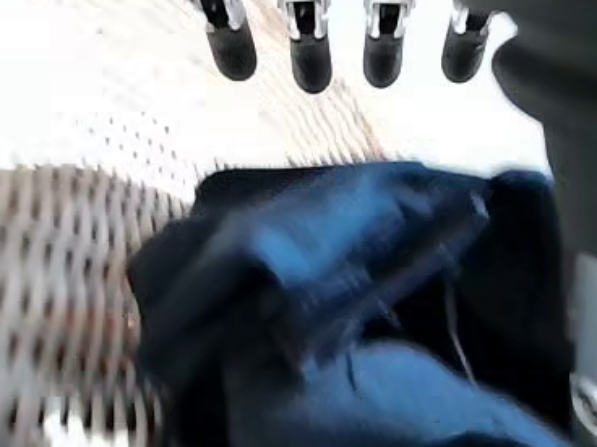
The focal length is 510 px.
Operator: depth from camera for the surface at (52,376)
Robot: 4.7 in.
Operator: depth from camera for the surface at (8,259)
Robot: 5.0 in.
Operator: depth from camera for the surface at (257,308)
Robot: 4.1 in.
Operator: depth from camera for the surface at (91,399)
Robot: 4.8 in.
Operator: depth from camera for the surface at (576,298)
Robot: 2.9 in.
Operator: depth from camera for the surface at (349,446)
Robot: 4.5 in.
